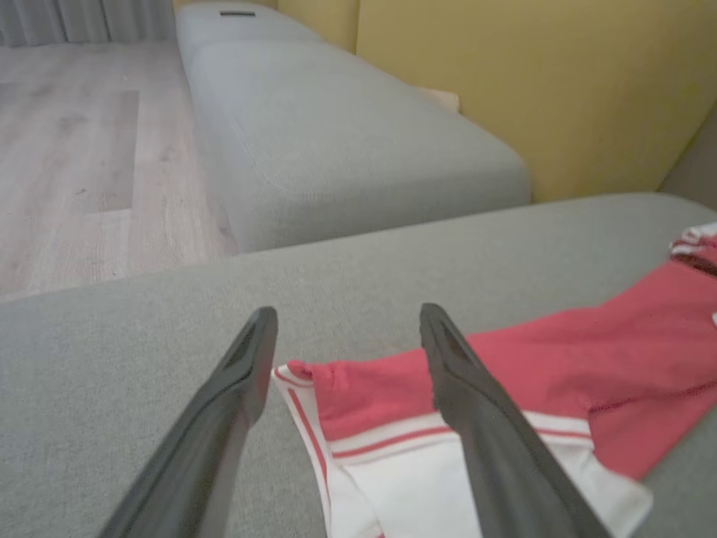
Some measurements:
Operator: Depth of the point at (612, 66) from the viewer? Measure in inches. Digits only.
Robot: 24.8
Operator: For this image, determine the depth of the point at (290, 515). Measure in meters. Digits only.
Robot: 0.192
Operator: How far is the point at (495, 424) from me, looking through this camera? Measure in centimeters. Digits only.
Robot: 6.7
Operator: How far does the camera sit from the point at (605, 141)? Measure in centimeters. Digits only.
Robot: 68.7
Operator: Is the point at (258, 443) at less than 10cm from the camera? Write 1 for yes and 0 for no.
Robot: 0
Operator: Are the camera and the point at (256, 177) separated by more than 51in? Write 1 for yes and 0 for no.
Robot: 0
